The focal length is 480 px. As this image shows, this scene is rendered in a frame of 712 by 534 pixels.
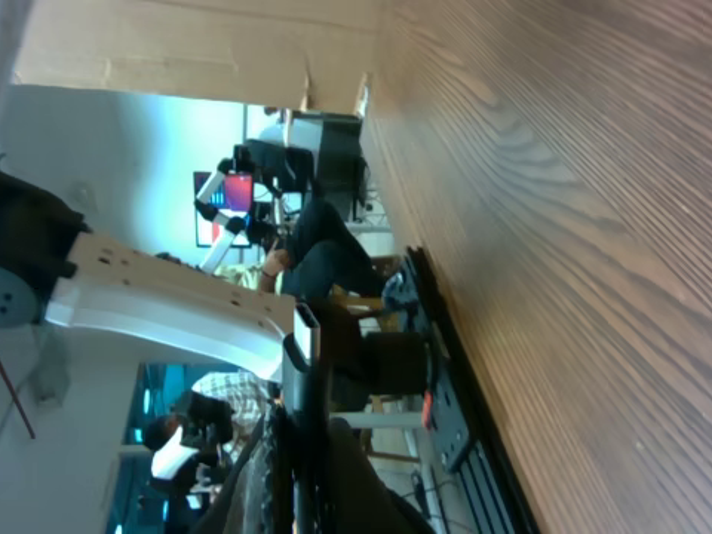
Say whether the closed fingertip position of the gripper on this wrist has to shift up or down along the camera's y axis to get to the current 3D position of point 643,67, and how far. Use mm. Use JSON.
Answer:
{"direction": "up", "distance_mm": 143}

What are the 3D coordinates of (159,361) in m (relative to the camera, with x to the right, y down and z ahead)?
(-1.945, 0.931, 4.619)

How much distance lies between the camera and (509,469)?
0.376m

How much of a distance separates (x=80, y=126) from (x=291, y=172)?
1.718 meters

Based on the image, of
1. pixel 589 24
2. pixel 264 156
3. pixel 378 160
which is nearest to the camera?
pixel 589 24

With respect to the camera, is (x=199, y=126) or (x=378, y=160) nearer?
(x=378, y=160)

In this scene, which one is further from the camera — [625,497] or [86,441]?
[86,441]

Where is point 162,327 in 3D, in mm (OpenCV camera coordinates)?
(-148, 46, 357)

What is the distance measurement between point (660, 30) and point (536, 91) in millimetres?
109

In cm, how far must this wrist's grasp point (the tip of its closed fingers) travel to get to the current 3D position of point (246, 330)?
29.9

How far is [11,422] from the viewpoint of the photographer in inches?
145.36

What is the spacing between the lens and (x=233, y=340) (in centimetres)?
38.0

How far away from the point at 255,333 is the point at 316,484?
12.48 inches

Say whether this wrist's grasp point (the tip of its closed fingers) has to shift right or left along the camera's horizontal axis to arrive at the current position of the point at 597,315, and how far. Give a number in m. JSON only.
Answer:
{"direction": "right", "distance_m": 0.151}

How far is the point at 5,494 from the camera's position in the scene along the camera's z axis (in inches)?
130.61

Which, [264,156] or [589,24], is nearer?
[589,24]

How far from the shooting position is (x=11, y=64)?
0.253 m

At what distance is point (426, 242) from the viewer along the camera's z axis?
57.3cm

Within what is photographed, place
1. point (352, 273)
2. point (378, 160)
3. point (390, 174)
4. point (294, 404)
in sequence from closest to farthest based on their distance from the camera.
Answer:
point (294, 404) → point (390, 174) → point (378, 160) → point (352, 273)

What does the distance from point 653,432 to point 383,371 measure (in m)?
0.235

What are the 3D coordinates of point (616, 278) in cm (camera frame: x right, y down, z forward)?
(14.8, 0.6, 28.5)

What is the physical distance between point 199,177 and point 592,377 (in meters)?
2.548

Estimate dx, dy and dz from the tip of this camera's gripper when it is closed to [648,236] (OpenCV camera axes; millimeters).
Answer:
(161, -50, 170)

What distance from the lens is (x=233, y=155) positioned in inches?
97.56

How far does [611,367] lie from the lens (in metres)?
0.286

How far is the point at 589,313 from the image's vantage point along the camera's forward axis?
0.305m

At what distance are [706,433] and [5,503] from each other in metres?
4.399
